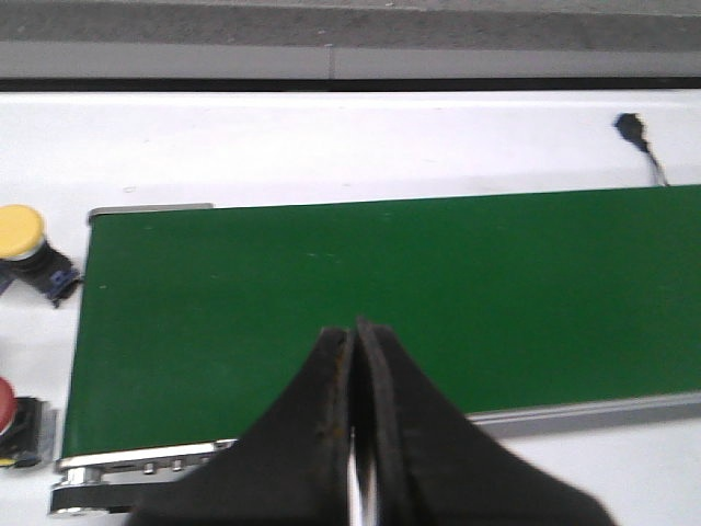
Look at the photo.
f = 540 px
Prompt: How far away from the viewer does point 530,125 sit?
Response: About 52.3 centimeters

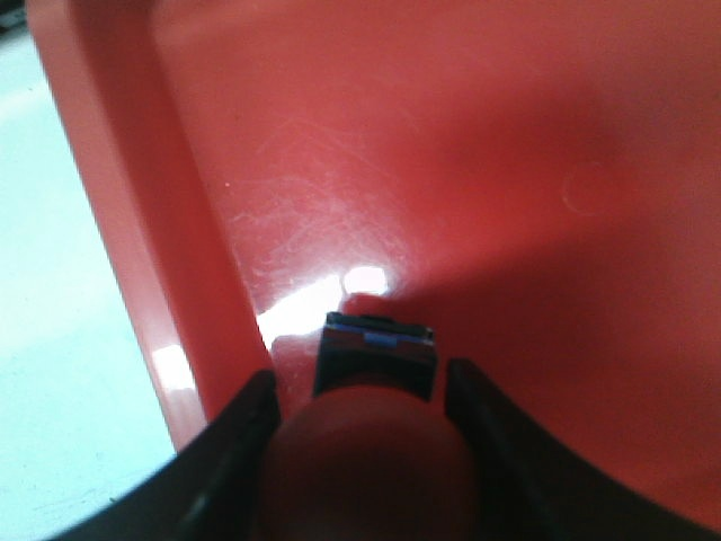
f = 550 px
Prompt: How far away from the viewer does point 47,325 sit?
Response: About 19.2 centimeters

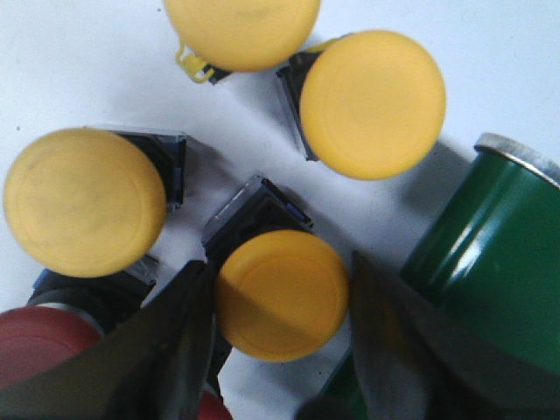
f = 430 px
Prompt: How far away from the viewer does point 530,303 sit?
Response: About 13.3 centimeters

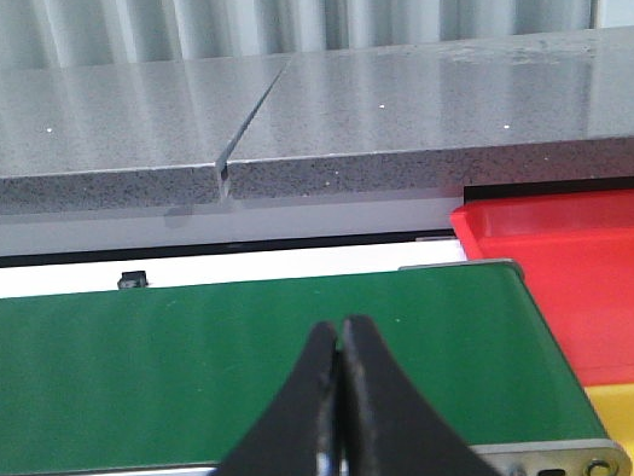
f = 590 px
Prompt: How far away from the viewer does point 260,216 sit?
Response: About 56.7 centimeters

